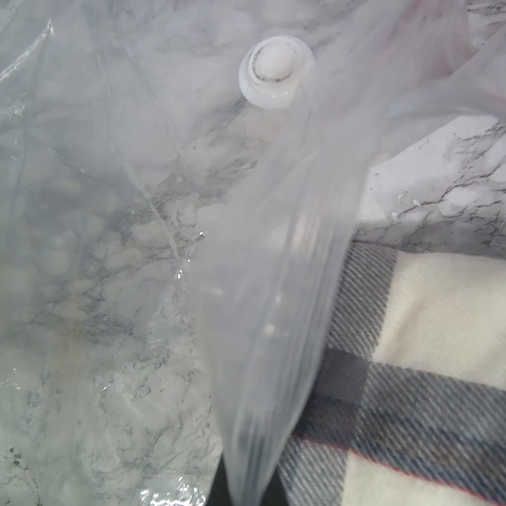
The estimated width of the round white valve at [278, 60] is 4.7 centimetres.
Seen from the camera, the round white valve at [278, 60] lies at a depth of 22.6 centimetres.
